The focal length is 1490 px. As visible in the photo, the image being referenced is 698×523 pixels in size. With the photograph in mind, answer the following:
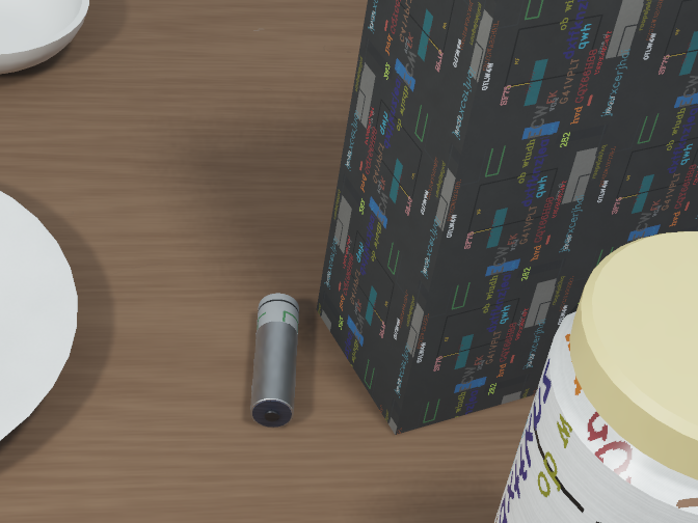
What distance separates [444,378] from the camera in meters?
0.48

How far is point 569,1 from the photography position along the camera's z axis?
1.282ft

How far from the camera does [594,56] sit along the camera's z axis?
1.344 ft

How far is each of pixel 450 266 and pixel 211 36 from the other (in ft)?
0.80

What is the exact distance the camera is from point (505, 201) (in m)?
0.43

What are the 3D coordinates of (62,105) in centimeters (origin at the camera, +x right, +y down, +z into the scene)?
(-11.6, -6.3, 59.9)

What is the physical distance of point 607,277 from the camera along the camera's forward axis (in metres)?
0.34

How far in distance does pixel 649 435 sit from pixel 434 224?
13.4 cm

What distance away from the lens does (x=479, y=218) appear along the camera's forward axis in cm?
43.5

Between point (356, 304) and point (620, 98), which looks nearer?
point (620, 98)

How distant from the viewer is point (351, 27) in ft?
2.19

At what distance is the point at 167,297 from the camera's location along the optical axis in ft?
1.73

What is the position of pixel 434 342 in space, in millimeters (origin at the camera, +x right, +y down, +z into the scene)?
(27, 26, 467)

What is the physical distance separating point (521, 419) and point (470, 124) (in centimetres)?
13.8

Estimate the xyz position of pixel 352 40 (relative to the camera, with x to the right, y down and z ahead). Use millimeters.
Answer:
(2, -98, 661)

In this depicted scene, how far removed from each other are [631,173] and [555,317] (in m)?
0.06

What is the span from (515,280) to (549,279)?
1.4cm

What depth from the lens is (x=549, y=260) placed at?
465 mm

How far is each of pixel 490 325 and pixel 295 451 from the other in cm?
7.5
